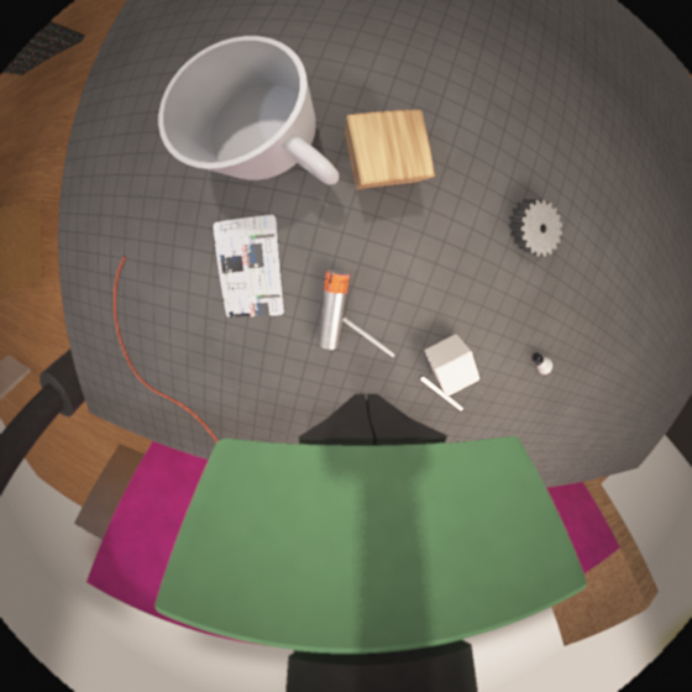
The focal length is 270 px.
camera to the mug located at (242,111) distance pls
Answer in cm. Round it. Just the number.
15
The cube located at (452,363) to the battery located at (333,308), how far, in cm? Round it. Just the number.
11
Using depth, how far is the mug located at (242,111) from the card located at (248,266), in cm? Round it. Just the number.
13
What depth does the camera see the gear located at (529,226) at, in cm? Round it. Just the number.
18
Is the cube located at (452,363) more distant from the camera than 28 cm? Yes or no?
no
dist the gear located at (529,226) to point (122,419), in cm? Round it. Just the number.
54
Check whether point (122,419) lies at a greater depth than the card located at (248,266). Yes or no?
yes
